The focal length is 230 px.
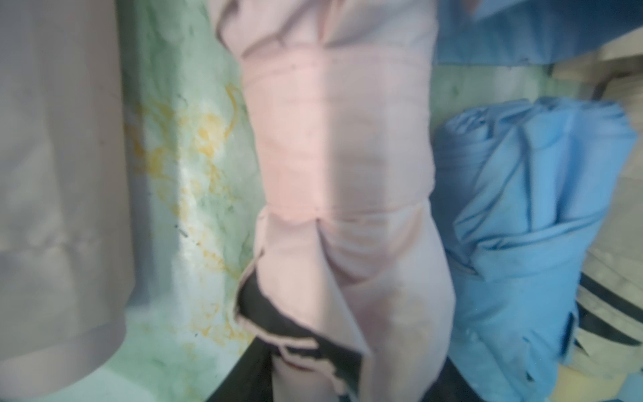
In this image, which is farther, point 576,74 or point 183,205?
point 576,74

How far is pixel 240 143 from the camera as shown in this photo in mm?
82

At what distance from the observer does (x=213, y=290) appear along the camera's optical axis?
9.3 centimetres

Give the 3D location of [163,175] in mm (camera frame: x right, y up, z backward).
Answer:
(-60, 7, -79)

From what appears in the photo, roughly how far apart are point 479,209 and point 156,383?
0.477 ft

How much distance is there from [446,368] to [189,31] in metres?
0.125

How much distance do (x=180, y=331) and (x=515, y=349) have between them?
13.4 centimetres

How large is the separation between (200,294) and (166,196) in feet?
0.131

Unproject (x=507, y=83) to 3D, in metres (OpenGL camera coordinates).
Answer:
(0.077, 0.047, -0.098)

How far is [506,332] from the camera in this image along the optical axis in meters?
0.085

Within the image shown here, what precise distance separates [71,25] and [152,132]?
3.0cm

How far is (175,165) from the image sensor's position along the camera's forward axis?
79mm

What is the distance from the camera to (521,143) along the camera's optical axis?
65mm

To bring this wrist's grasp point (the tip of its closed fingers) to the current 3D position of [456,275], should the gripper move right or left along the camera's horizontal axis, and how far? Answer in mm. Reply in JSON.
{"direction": "right", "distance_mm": 48}

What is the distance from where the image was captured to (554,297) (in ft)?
0.260

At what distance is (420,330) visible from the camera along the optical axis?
0.173ft

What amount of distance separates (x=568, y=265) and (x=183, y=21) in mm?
147

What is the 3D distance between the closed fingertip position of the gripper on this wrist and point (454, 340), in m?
0.053

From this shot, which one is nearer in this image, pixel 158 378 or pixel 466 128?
pixel 466 128

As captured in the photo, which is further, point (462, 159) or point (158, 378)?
point (158, 378)

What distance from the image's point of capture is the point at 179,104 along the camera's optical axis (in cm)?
7.5

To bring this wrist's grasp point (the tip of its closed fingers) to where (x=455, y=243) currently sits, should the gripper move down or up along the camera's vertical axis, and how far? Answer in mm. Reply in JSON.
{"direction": "up", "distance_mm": 35}

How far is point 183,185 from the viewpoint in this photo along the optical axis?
3.20 inches

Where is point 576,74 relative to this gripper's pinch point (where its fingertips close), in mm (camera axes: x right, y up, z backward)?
(112, 104, -8)

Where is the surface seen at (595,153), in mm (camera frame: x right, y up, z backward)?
(77, 12, -65)
